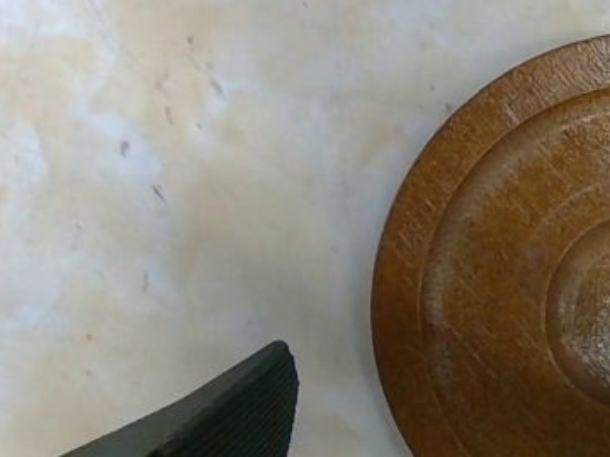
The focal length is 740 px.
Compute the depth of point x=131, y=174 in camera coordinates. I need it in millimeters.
approximately 173 millimeters

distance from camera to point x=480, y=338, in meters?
approximately 0.149 meters

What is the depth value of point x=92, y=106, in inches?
approximately 6.9 inches

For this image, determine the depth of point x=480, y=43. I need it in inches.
approximately 6.0 inches

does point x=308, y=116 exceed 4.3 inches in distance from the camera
yes

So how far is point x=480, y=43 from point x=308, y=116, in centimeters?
approximately 4.0 centimeters

